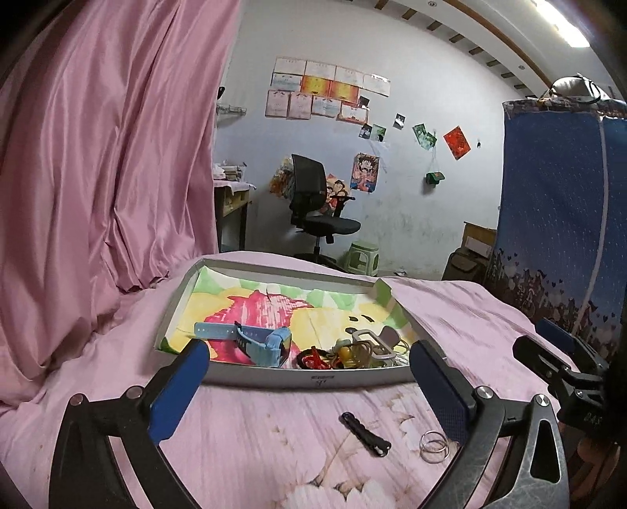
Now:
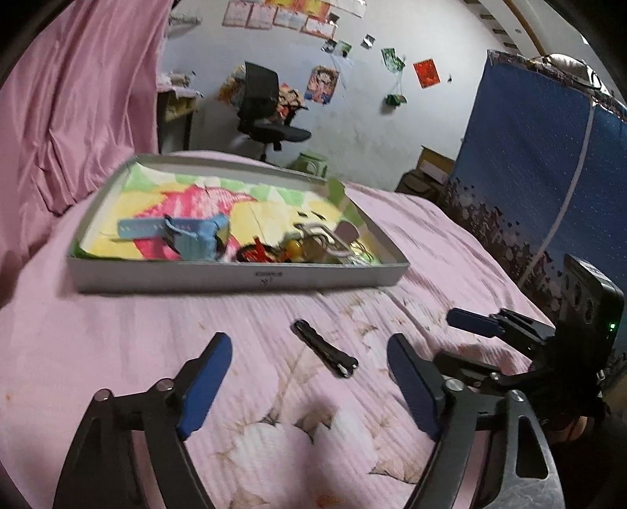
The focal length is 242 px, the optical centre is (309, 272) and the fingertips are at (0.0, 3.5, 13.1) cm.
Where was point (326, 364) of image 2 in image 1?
[365, 446]
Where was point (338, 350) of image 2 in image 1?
[376, 436]
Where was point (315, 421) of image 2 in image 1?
[350, 486]
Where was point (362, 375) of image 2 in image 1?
[394, 455]
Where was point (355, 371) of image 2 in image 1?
[389, 452]
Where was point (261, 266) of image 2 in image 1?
[316, 371]
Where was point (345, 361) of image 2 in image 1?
[381, 444]
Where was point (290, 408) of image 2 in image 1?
[332, 476]
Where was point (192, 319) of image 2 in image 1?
[260, 409]
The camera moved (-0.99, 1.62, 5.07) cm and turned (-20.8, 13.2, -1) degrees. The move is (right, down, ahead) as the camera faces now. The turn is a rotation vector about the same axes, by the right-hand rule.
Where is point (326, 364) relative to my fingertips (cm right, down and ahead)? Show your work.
In image 1: (365, 446)
Lens distortion: too large to triangulate
Depth ≈ 15.7 cm
Right of the camera ≈ 1.1 cm
Down from the camera ≈ 6.3 cm
From the fingertips = (right, down, depth) - fingertips = (1.1, 6.3, 15.7) - (0.0, 3.5, 13.1) = (1.1, 2.8, 2.6) cm
Between the fingers? no
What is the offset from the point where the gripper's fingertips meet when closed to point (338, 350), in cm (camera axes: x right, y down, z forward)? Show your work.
In image 1: (376, 436)
Lens distortion: too large to triangulate
Depth ≈ 16.9 cm
Right of the camera ≈ 2.1 cm
Down from the camera ≈ 5.6 cm
From the fingertips = (right, down, depth) - fingertips = (2.1, 5.6, 16.9) - (0.0, 3.5, 13.1) = (2.1, 2.1, 3.8) cm
Between the fingers? no
